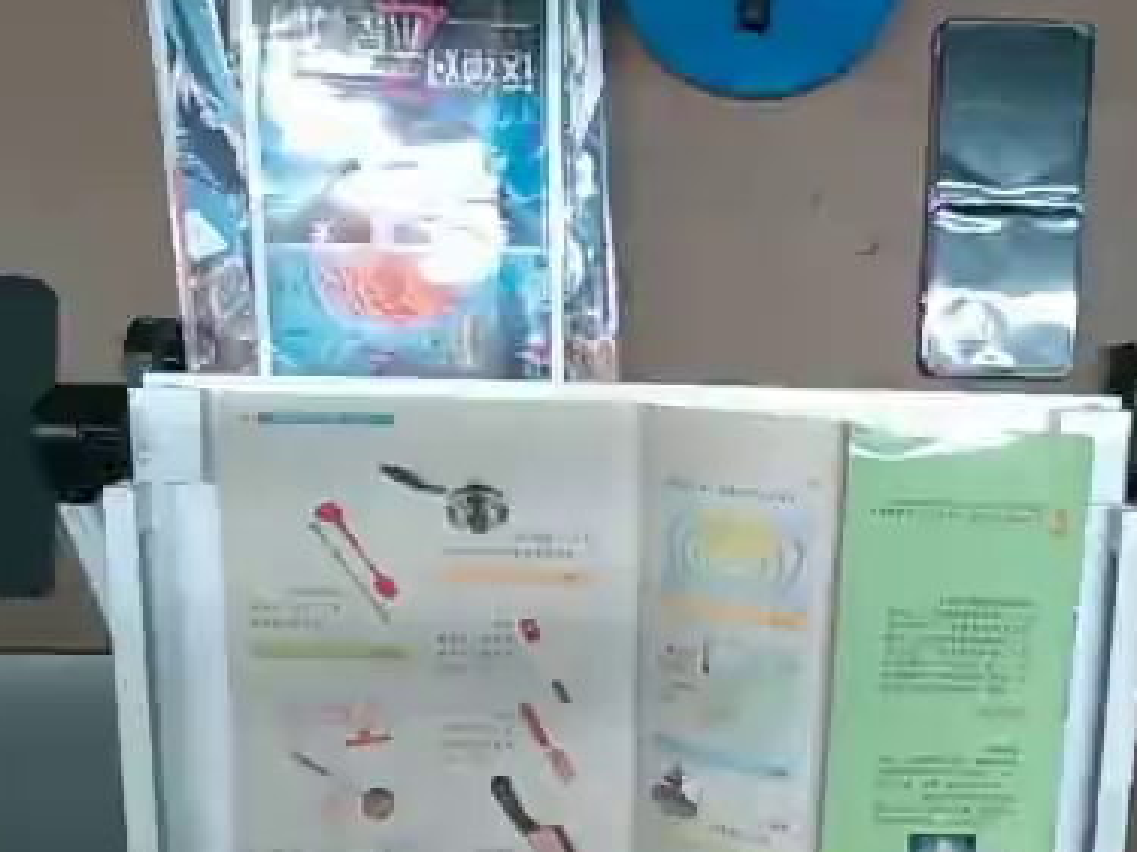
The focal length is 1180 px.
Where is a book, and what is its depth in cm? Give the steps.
Location: (638, 677)
Opposite edges: (230, 670), (1063, 751)
Size in the image = √((1063 - 230)² + (751 - 670)²) = 837 px
Physical size ≈ 33.0 cm
Depth = focal length × physical size / size in the image = 1180 × 33.0 / 837 = 46.5 cm
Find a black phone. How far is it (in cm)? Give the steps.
Location: (1008, 77)
Opposite edges: (995, 374), (1015, 20)
Size in the image = √((1015 - 995)² + (374 - 20)²) = 355 px
Physical size ≈ 16.6 cm
Depth = focal length × physical size / size in the image = 1180 × 16.6 / 355 = 55.2 cm
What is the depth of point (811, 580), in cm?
42.3
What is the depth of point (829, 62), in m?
0.55
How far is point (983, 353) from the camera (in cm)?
57.1
